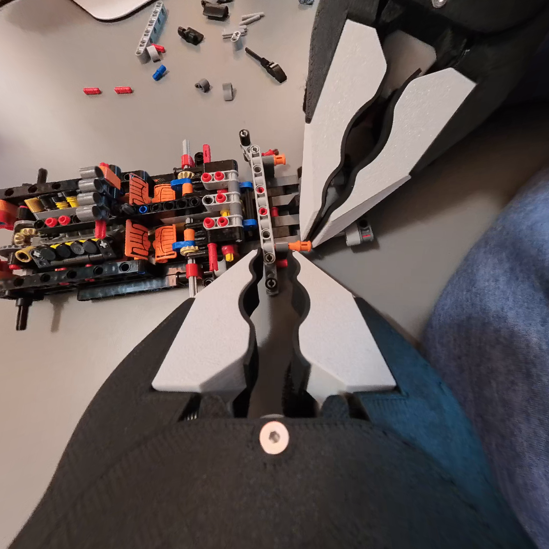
1. Check: pixel 197,245 nearer than 13 in to camera?
(1) No
(2) Yes
2
2. Out of pixel 497,77 and pixel 43,366, which one is the farther away?
(1) pixel 43,366
(2) pixel 497,77
1
3. How far are pixel 43,366 and pixel 351,46 from each other?
(1) 4.6 in
(2) 14.7 in
(3) 10.0 in
(4) 6.8 in
3
